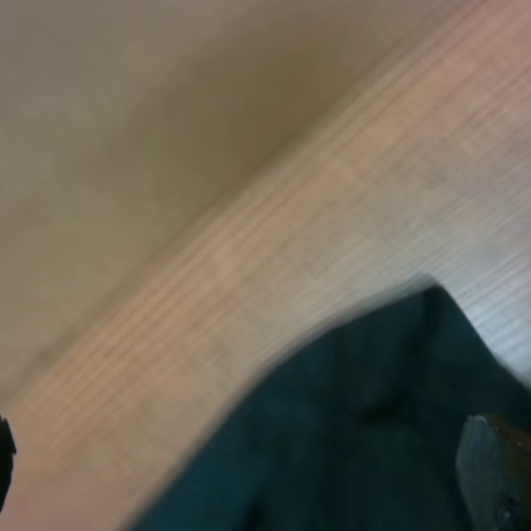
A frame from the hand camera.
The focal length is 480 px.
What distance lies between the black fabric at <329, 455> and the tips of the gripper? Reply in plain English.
roughly 0.149 meters
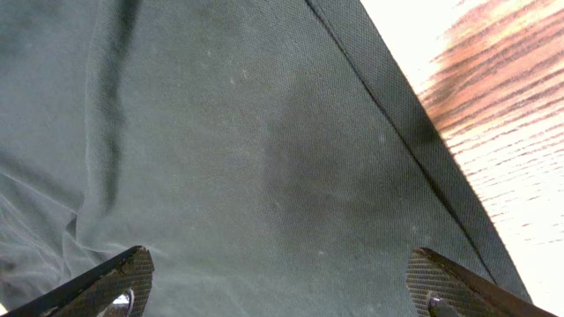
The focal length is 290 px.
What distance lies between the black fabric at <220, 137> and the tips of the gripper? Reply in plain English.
roughly 0.092 meters
